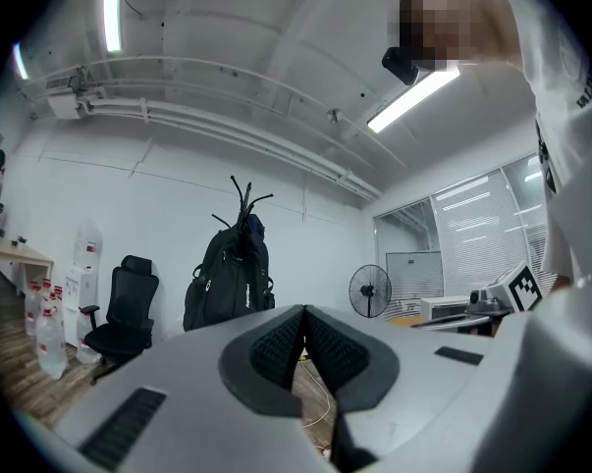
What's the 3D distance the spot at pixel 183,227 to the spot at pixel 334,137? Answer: 2.80m
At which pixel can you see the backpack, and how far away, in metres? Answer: 228,279, 0.56m
